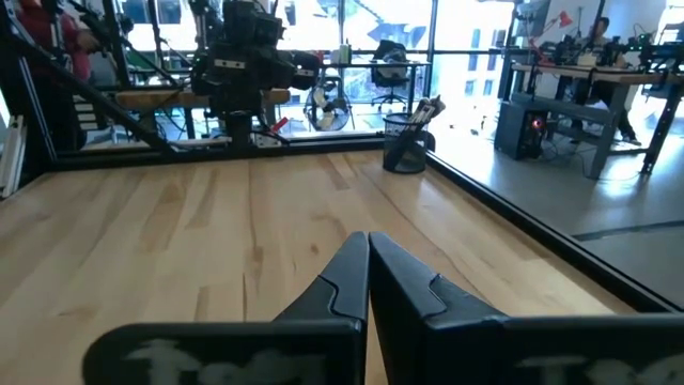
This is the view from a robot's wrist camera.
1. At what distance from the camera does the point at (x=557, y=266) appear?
395 millimeters.
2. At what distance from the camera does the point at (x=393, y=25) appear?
4165 millimeters.
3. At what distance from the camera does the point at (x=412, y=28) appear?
4213 millimeters.
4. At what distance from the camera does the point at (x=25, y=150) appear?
607 millimeters.
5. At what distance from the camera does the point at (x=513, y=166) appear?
3151 millimeters.
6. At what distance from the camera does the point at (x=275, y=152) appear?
752 millimeters.
